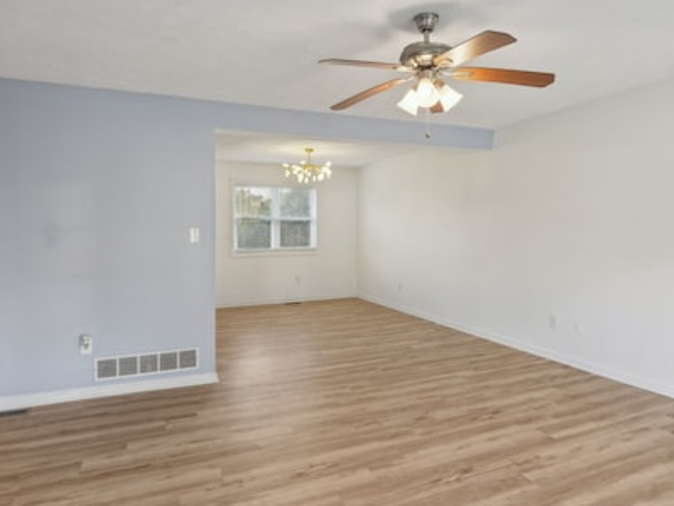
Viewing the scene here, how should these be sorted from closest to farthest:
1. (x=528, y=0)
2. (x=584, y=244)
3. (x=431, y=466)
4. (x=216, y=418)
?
(x=528, y=0)
(x=431, y=466)
(x=216, y=418)
(x=584, y=244)

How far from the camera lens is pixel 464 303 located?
5667 mm

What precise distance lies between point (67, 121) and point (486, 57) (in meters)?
3.20

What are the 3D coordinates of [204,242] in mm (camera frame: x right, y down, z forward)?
(-1178, -103, 3850)

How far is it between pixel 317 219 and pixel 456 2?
5.85 metres

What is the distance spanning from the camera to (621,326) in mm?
3921

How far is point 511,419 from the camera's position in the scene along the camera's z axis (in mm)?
3176

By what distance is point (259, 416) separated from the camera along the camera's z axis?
10.5 ft

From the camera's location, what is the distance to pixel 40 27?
2.37 meters

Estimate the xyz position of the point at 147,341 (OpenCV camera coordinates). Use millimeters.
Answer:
(-1601, 729, 3727)

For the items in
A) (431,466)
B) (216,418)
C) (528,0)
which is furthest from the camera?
(216,418)

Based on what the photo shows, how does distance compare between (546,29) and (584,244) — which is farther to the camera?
(584,244)

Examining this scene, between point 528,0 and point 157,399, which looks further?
point 157,399

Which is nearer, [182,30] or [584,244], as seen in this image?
[182,30]

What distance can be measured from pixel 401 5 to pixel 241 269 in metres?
5.77

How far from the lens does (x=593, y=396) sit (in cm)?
361

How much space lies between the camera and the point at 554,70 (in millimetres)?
3126

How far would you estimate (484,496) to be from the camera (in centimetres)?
231

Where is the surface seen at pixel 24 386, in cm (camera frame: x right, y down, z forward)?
(-238, 100, 337)

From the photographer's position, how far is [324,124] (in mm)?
4245

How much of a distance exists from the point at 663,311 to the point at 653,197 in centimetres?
92

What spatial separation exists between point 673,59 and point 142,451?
4.34 metres

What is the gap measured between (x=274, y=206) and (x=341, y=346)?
11.2ft
